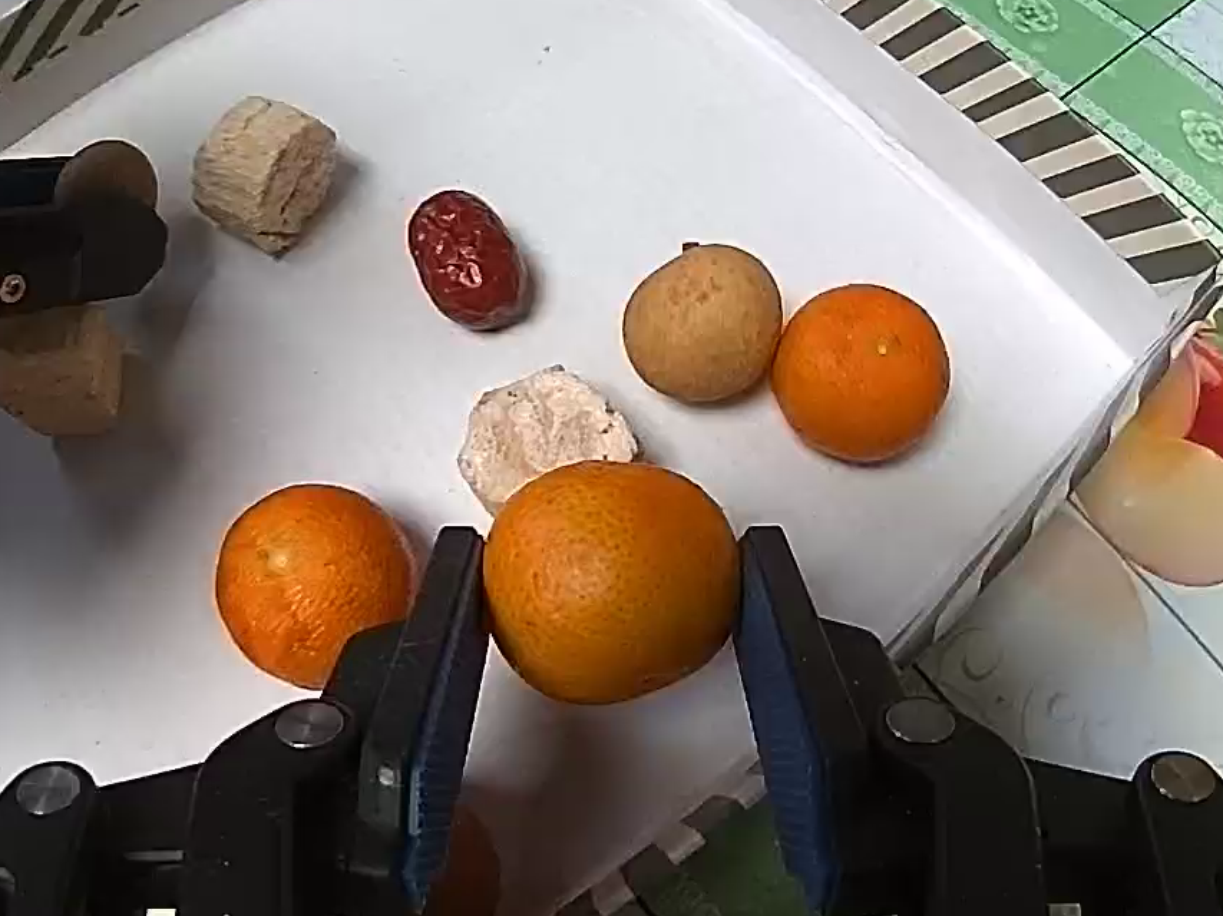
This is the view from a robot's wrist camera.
Is the horizontal gap from the brown chunk at x=52, y=371 to the right edge bigger than half the image width?
(A) no
(B) yes
B

Would pushing the brown chunk at x=52, y=371 toward the red date send it rightward in this image?
(A) yes
(B) no
A

Which way would you flick the tan longan, left or right from the camera's view, to widen its gap to the red date?
(A) left
(B) right
B

